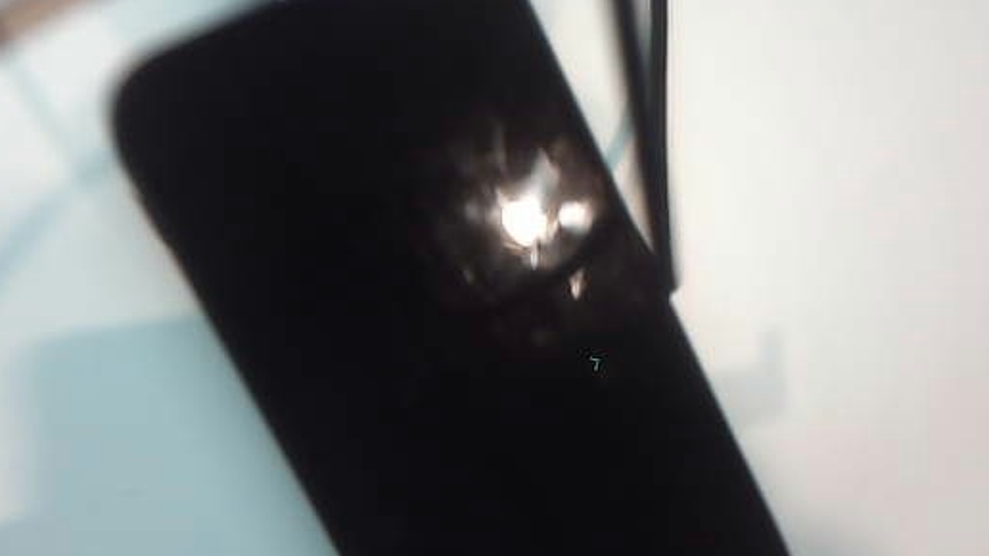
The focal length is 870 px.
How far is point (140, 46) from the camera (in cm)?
15.0
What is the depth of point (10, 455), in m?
0.143
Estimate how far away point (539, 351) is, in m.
0.165
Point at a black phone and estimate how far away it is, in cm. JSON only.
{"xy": [365, 165], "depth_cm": 15.3}
